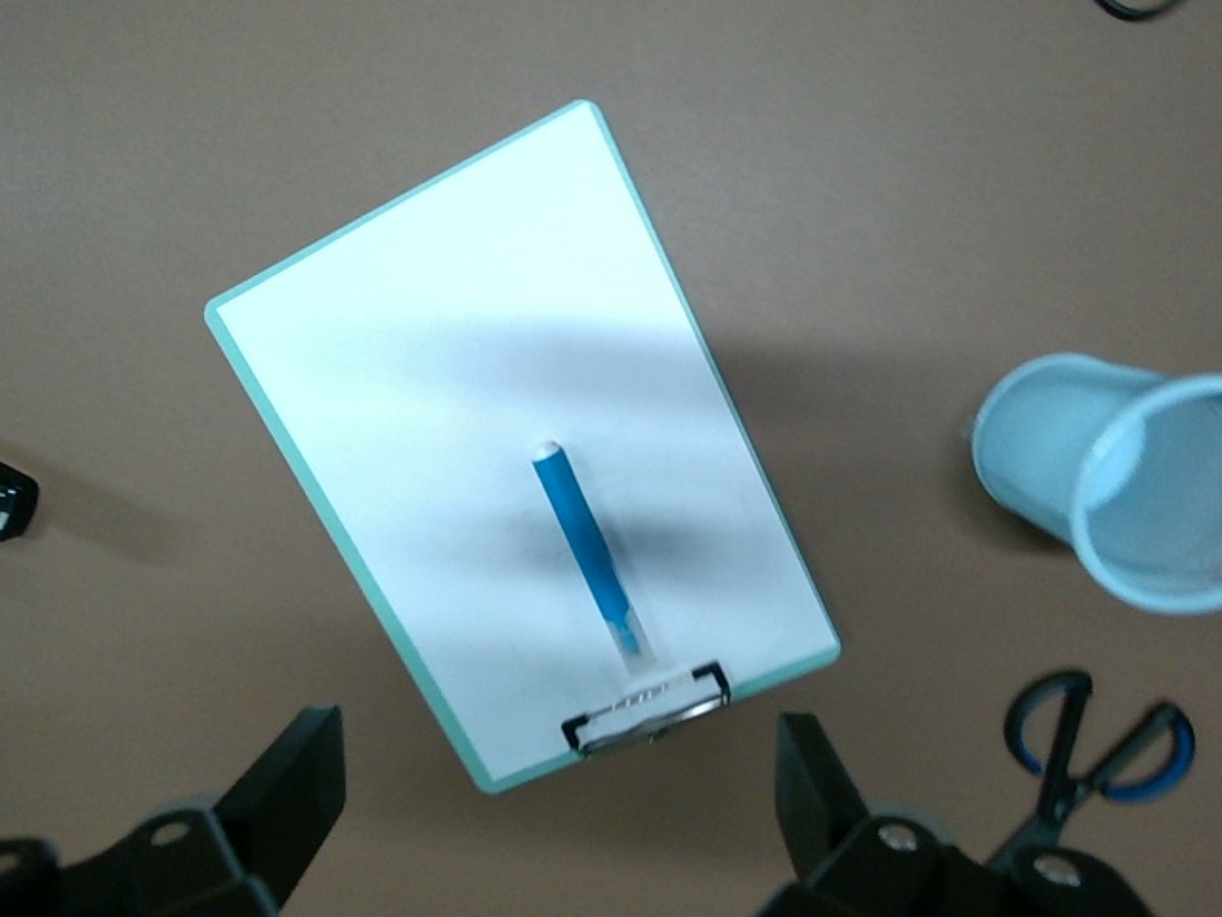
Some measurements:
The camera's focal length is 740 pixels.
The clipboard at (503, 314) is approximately 22 centimetres in width.
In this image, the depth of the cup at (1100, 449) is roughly 27 centimetres.
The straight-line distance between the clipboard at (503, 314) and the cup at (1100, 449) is 26 centimetres.
